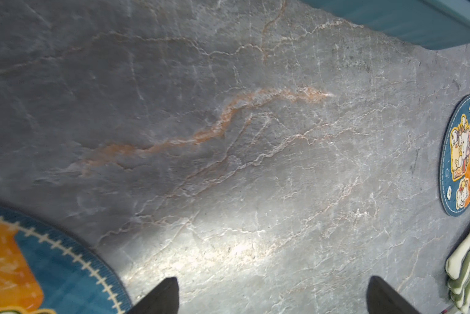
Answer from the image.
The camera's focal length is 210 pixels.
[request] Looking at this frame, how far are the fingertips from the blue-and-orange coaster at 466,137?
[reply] Distance is 38.9 centimetres.
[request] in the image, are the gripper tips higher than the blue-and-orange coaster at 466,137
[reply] No.
